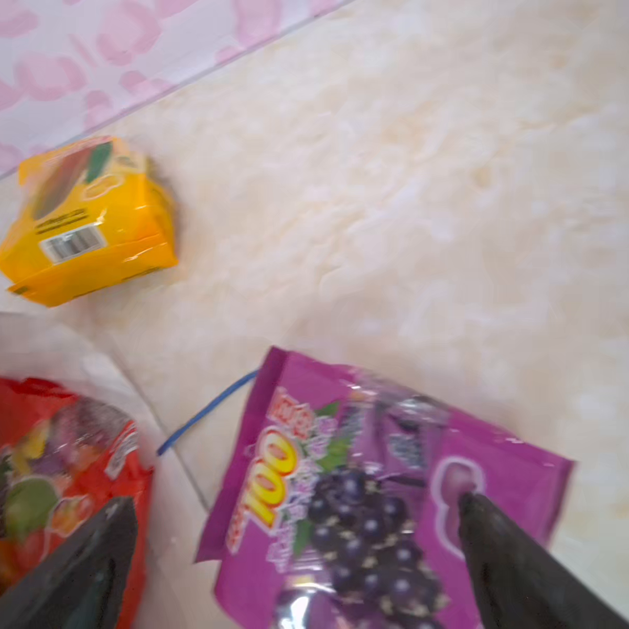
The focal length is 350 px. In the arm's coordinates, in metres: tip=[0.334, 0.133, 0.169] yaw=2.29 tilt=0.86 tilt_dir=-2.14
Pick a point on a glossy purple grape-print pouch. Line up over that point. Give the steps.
Glossy purple grape-print pouch: pixel (330, 533)
Spot straight below the gripper: (348, 485)
Error right in the image ≈ -0.010 m
Error up in the image ≈ -0.021 m
Image right, in the arm's axes = (cos(yaw), sin(yaw)) = (cos(2.29), sin(2.29)) = (-0.659, 0.752)
Image up, in the arm's axes = (-sin(yaw), cos(yaw)) = (-0.752, -0.659)
Move = error right × image right + error up × image up = -0.010 × (-0.659, 0.752) + (-0.021) × (-0.752, -0.659) = (0.022, 0.006) m
Target = tip + move = (0.334, 0.133) + (0.022, 0.006) = (0.356, 0.139) m
Length of the move = √(0.022² + 0.006²) = 0.023 m
Already lined up (within 0.02 m)? 0.023 ≥ 0.02, so no
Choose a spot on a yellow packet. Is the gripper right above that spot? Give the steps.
Yellow packet: pixel (93, 232)
Spot straight below the gripper: (348, 485)
Error right in the image ≈ -0.194 m
Error up in the image ≈ 0.173 m
Image right, in the arm's axes = (cos(yaw), sin(yaw)) = (cos(2.29), sin(2.29)) = (-0.659, 0.752)
Image up, in the arm's axes = (-sin(yaw), cos(yaw)) = (-0.752, -0.659)
Move = error right × image right + error up × image up = -0.194 × (-0.659, 0.752) + 0.173 × (-0.752, -0.659) = (-0.002, -0.260) m
Target = tip + move = (0.334, 0.133) + (-0.002, -0.260) = (0.332, -0.127) m
Length of the move = √((-0.002)² + (-0.260)²) = 0.260 m
Lined up (within 0.02 m)? 0.260 ≥ 0.02, so no
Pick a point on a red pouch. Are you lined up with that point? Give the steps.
Red pouch: pixel (47, 459)
Spot straight below the gripper: (348, 485)
Error right in the image ≈ -0.217 m
Error up in the image ≈ 0.012 m
Image right, in the arm's axes = (cos(yaw), sin(yaw)) = (cos(2.29), sin(2.29)) = (-0.659, 0.752)
Image up, in the arm's axes = (-sin(yaw), cos(yaw)) = (-0.752, -0.659)
Move = error right × image right + error up × image up = -0.217 × (-0.659, 0.752) + 0.012 × (-0.752, -0.659) = (0.134, -0.171) m
Target = tip + move = (0.334, 0.133) + (0.134, -0.171) = (0.468, -0.038) m
Length of the move = √(0.134² + (-0.171)²) = 0.217 m
Lined up (within 0.02 m)? 0.217 ≥ 0.02, so no
